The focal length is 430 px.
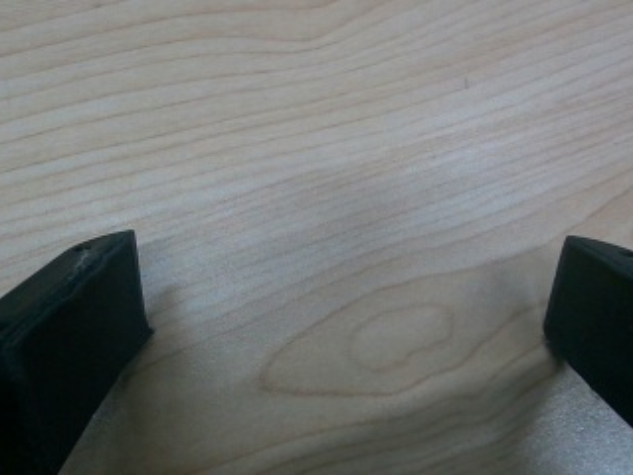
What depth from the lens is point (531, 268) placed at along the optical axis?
104mm

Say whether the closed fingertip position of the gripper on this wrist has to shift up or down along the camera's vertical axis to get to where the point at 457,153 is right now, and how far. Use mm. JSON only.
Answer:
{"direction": "up", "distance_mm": 30}

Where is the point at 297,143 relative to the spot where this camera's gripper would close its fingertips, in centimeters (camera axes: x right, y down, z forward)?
(-1.2, -3.3, 0.4)

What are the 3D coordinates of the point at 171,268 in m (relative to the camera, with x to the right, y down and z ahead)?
(-0.035, 0.007, 0.101)

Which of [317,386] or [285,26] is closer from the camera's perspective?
[317,386]

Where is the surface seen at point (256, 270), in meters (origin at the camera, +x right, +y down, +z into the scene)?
(-0.014, 0.008, 0.102)

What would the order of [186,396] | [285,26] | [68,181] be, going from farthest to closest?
[285,26] > [68,181] > [186,396]

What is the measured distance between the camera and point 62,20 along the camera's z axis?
13.6 centimetres

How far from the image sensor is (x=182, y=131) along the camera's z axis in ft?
0.388

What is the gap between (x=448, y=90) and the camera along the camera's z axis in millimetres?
127

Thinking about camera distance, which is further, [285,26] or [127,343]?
[285,26]

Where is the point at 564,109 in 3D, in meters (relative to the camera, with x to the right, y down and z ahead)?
(0.071, -0.037, 0.125)

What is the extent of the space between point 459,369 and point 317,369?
31mm

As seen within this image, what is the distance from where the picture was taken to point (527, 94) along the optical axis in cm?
12.7

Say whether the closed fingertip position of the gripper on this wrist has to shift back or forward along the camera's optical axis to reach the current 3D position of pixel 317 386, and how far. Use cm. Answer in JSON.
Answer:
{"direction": "back", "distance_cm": 2.3}

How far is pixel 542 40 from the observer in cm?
13.7

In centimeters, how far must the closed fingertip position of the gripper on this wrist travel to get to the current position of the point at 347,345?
2.5

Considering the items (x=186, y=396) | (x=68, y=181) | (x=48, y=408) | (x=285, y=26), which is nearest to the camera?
(x=48, y=408)

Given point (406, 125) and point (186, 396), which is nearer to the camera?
point (186, 396)

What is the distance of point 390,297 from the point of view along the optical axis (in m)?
0.100

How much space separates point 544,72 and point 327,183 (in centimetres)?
7.8

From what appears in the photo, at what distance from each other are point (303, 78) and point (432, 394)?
9.3cm

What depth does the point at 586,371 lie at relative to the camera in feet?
0.258

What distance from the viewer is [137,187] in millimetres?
110

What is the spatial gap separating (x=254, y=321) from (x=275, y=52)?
0.084 metres

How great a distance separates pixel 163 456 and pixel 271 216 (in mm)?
58
